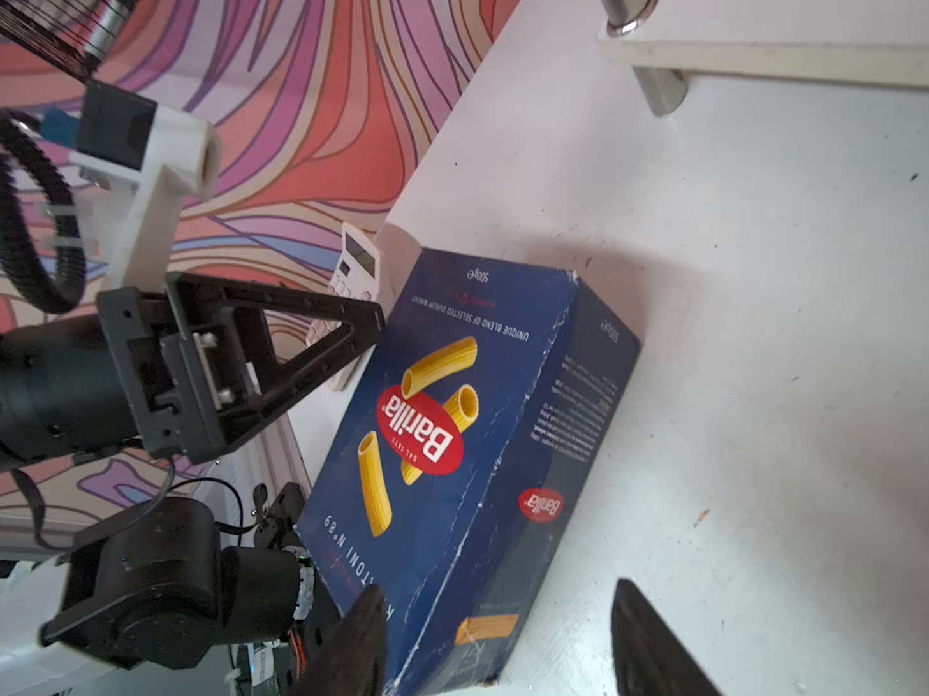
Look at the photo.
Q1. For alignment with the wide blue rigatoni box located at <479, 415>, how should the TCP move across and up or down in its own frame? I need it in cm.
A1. 0.3 cm left, 2.9 cm down.

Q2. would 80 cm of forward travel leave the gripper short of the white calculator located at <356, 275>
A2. No.

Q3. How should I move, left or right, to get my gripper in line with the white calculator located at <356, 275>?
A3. Left.

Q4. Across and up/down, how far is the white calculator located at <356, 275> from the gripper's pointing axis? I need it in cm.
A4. 13.5 cm left, 4.1 cm down.

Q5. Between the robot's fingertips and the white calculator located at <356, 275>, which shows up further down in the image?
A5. The robot's fingertips.

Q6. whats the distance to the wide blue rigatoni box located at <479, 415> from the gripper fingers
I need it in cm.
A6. 11.7 cm.

